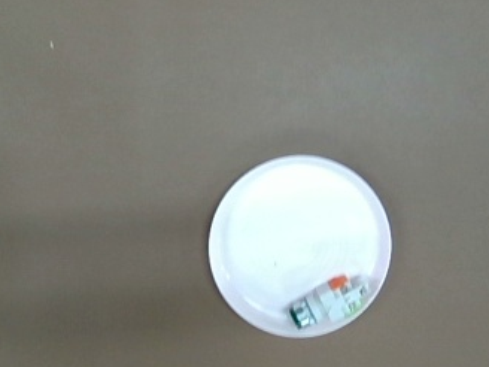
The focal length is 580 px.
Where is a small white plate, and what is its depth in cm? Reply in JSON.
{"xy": [300, 221], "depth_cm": 59.3}
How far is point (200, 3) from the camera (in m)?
0.572
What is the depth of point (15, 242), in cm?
59.8
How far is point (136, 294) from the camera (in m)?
0.604
